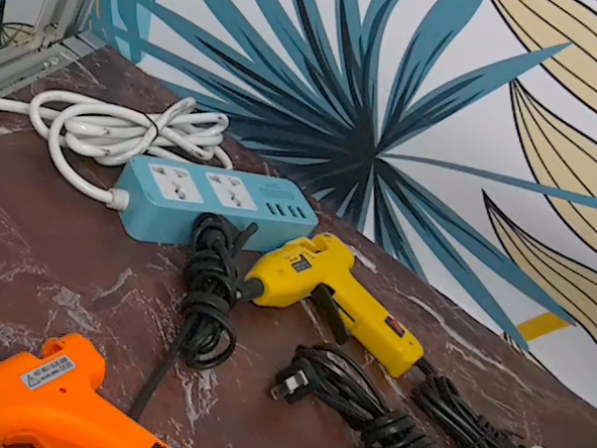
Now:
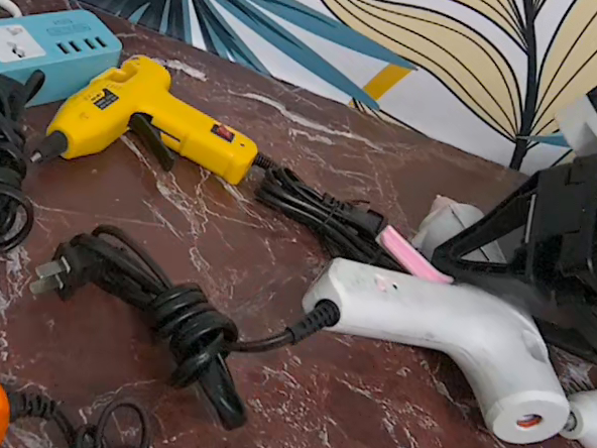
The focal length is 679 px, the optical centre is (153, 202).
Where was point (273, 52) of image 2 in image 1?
[438, 266]
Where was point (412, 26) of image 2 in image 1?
[581, 285]
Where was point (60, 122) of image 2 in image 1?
[259, 271]
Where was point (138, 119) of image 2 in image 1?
[322, 290]
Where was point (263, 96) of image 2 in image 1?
[425, 303]
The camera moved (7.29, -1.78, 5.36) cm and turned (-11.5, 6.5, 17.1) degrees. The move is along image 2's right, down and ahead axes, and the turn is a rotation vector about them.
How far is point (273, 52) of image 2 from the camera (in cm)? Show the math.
In image 1: (438, 266)
Lens distortion: small, but non-square pixels can throw off triangulation
Depth by eye ≈ 59.5 cm
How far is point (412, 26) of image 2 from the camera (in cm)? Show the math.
In image 1: (581, 285)
Lens distortion: small, but non-square pixels can throw off triangulation
Depth by eye ≈ 56.6 cm
